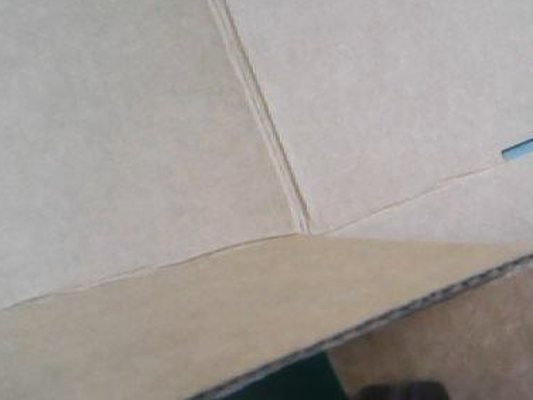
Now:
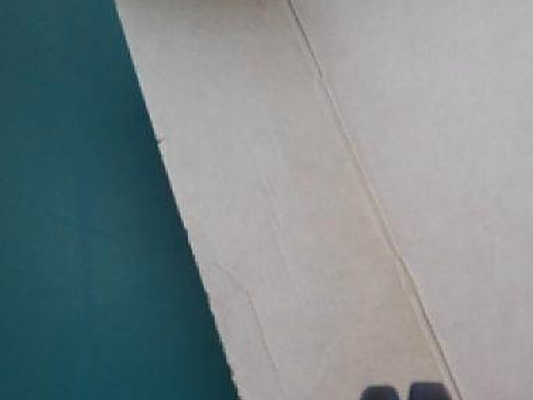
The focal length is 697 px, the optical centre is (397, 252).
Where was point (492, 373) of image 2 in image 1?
[346, 141]
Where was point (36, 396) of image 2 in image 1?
out of view
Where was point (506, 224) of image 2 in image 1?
out of view
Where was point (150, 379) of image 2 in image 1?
out of view
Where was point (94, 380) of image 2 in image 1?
out of view
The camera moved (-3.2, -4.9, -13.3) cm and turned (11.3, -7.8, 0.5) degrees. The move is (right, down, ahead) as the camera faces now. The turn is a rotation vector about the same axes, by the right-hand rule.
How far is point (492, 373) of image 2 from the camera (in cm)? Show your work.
In image 1: (346, 141)
Lens distortion: small
With the camera's turn undone = (346, 141) rotated by (-11.3, 7.8, -0.5) degrees = (441, 280)
Parallax in y = 280 - 373 = -93 px
Pixels from centre = 280 - 252 = 28 px
Depth = (focal length * move down - pixels from centre * move ahead) / parallax = (697 * (-4.9) - 28 * (-13.3)) / (-93) = (-3415.3 - (-372.4)) / (-93) = -3042.9 / (-93) = 32.7 cm
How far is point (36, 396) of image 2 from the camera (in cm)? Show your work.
In image 1: out of view, so can't triangulate
Estimated depth: about 35.3 cm
